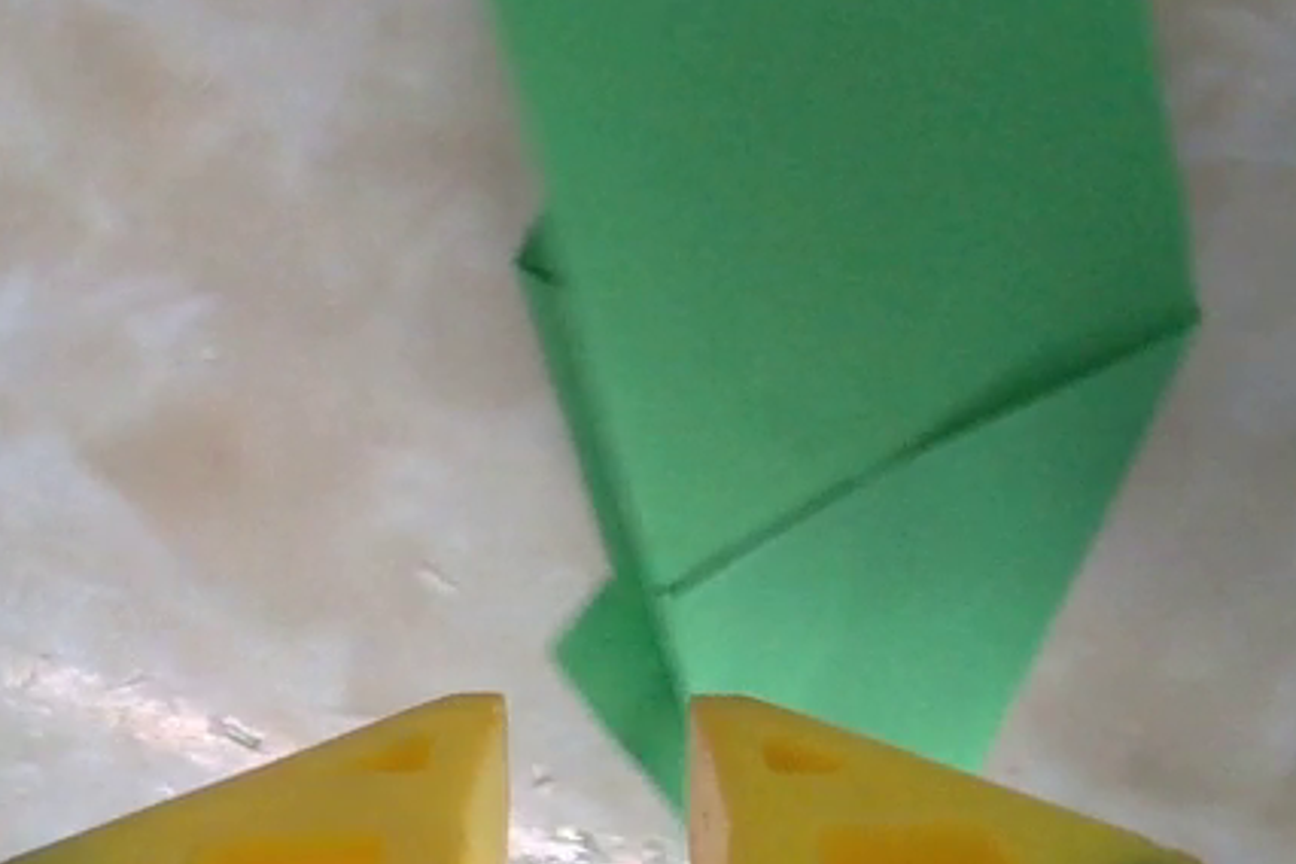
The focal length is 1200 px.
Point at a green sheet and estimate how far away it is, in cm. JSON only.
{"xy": [859, 290], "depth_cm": 15.8}
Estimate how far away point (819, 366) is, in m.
0.157
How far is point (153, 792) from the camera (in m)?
0.195
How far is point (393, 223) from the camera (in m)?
0.194
